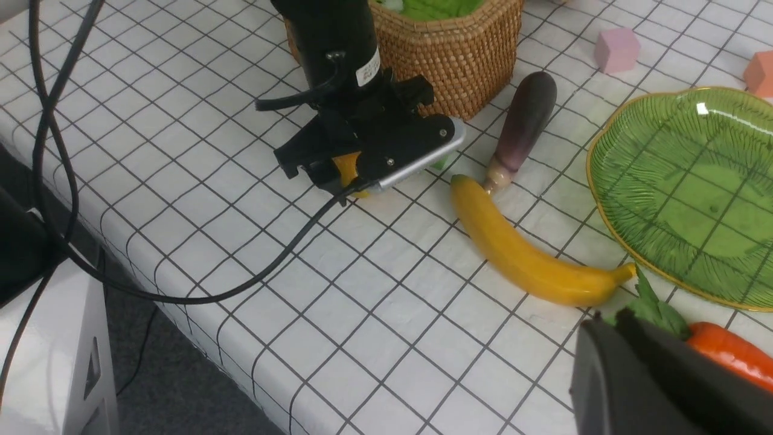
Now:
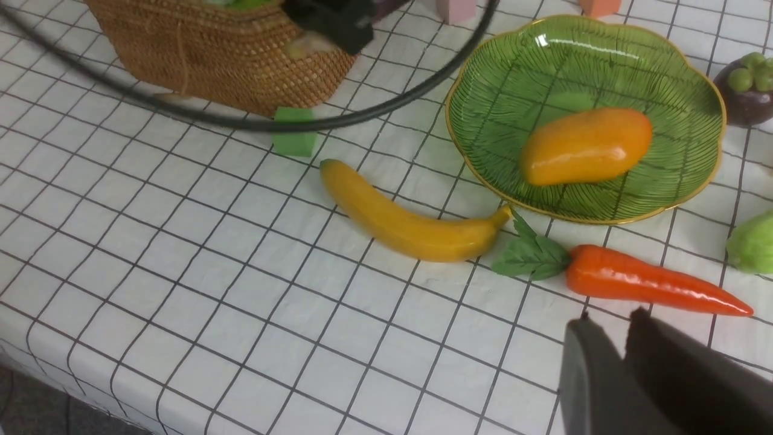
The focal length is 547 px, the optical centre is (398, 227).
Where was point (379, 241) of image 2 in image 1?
[491, 265]
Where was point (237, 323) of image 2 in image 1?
[342, 306]
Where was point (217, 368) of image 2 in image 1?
[316, 343]
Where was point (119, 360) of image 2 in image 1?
[231, 312]
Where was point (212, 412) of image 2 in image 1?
[304, 383]
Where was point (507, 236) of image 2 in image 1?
[625, 294]
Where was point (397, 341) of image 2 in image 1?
[490, 367]
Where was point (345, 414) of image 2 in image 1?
[426, 422]
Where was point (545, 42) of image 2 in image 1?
[702, 111]
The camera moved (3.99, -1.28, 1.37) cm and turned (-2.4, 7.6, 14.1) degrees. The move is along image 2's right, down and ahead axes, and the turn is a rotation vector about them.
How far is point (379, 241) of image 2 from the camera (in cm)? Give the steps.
In image 1: (491, 265)
Lens distortion: small
Without the rotation = (491, 265) rotated by (2.4, -7.6, -14.1) degrees = (422, 227)
Shift in x = 422 − 379 = 43 px
Pixels from centre = 422 − 398 = 24 px
Depth = (focal length × move right − pixels from centre × move ahead) ÷ shift = (547 × 3.99 − 24 × 1.37) ÷ 43 = (2182.53 − 32.88) ÷ 43 = 2149.65 ÷ 43 = 50.0 cm
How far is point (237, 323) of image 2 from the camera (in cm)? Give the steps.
In image 1: (342, 306)
Lens distortion: small
Without the rotation = (342, 306) rotated by (2.4, -7.6, -14.1) degrees = (287, 305)
Shift in x = 287 − 237 = 50 px
Pixels from centre = 287 − 398 = -111 px
Depth = (focal length × move right − pixels from centre × move ahead) ÷ shift = (547 × 3.99 − (-111) × 1.37) ÷ 50 = (2182.53 − (-152.07)) ÷ 50 = 2334.6 ÷ 50 = 46.7 cm
